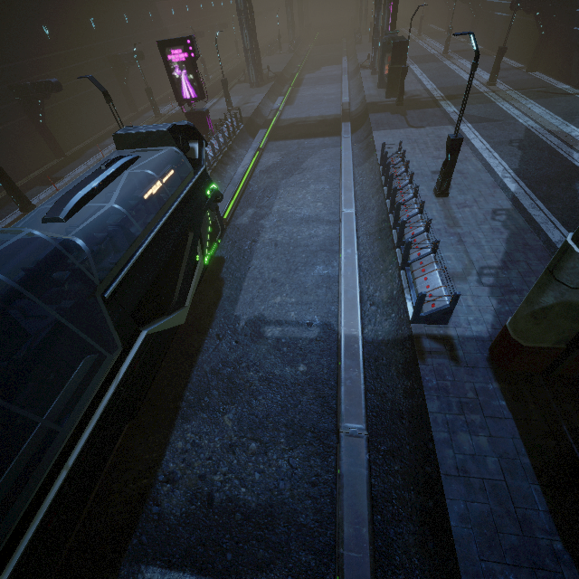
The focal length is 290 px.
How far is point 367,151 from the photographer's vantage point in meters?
18.9

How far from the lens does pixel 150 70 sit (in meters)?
34.6

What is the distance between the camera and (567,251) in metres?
5.01

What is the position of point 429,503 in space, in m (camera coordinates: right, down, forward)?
(2.86, 4.39, 5.93)

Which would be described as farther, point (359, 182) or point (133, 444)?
point (359, 182)

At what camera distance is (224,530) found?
654cm

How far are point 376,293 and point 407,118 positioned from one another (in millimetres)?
16865

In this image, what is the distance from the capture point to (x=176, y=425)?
8312 mm

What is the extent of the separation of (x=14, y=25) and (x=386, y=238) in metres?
29.8

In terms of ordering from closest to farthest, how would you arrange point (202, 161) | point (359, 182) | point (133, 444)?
point (133, 444) < point (202, 161) < point (359, 182)

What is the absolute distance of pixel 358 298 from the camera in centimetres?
993

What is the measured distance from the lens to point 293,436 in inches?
305

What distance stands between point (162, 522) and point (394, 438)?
588cm

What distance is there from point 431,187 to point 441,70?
24994 millimetres

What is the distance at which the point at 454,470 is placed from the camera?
5.93 meters

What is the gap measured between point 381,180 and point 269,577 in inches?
613

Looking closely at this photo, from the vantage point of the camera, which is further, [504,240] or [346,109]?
[346,109]

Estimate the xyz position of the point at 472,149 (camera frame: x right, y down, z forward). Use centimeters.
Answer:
(1015, -775, 1605)

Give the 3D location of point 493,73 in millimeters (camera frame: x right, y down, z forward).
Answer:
(16285, -17224, 23109)

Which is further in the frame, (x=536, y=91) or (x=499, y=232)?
(x=536, y=91)

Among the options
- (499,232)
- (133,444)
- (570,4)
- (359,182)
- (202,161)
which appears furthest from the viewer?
(570,4)

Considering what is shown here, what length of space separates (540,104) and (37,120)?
35676mm

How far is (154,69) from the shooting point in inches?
1388
